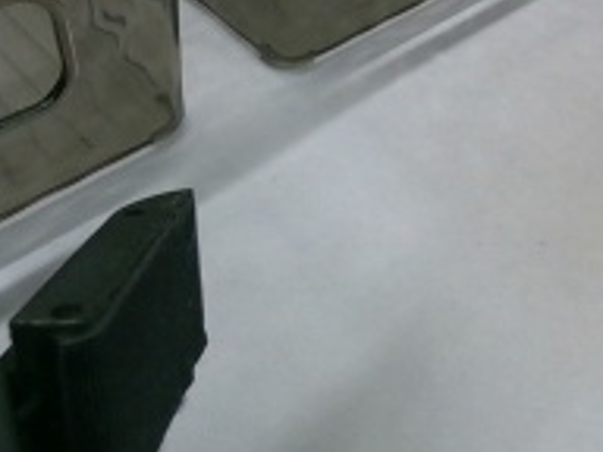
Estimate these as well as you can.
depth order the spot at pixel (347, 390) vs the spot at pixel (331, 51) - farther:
the spot at pixel (331, 51)
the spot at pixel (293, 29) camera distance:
210 mm
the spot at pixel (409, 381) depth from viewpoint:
160 mm
